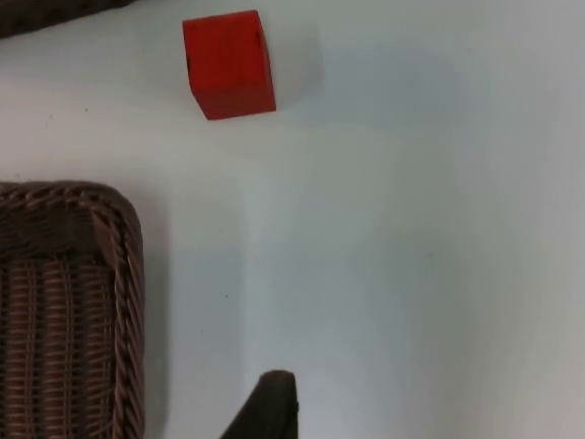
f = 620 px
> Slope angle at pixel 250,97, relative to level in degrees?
88°
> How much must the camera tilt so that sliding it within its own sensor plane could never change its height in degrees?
16°
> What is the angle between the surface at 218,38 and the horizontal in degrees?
1°
